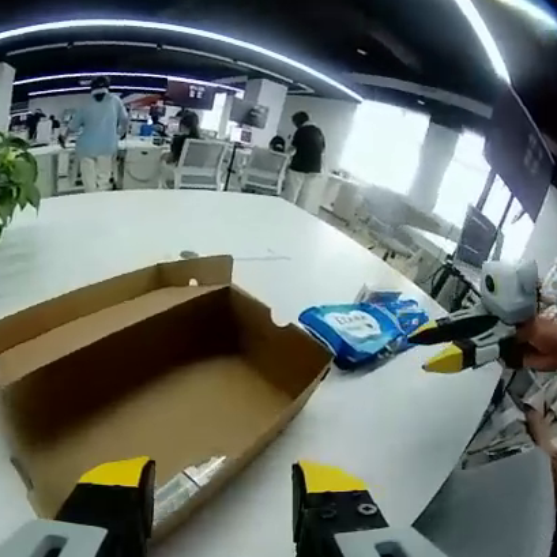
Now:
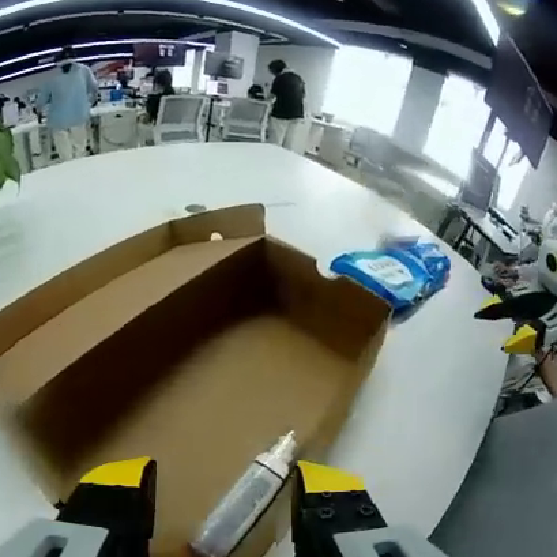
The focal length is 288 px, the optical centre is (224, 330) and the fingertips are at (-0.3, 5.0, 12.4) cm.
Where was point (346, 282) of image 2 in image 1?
[294, 330]
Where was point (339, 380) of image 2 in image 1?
[276, 417]
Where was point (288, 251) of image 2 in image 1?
[248, 300]
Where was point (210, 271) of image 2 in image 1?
[177, 309]
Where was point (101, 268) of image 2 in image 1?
[96, 296]
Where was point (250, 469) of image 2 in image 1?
[178, 476]
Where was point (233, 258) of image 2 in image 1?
[199, 300]
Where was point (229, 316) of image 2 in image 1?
[198, 352]
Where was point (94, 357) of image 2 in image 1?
[71, 361]
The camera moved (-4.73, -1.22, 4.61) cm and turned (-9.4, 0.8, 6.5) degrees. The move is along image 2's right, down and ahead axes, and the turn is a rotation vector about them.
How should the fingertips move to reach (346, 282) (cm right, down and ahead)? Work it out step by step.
In image 1: (294, 330)
Lens distortion: too large to triangulate
Estimated depth ≈ 25.9 cm
Right of the camera ≈ 11.9 cm
Down from the camera ≈ -4.6 cm
Offset = (right, down, depth) − fingertips = (11.9, -4.6, 25.9) − (-0.3, 5.0, 12.4) = (12.2, -9.6, 13.5) cm
Between the fingers? no
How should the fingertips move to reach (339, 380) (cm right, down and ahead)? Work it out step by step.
In image 1: (276, 417)
Lens distortion: too large to triangulate
Estimated depth ≈ 28.0 cm
Right of the camera ≈ 12.1 cm
Down from the camera ≈ 5.3 cm
Offset = (right, down, depth) − fingertips = (12.1, 5.3, 28.0) − (-0.3, 5.0, 12.4) = (12.4, 0.3, 15.6) cm
Between the fingers? no
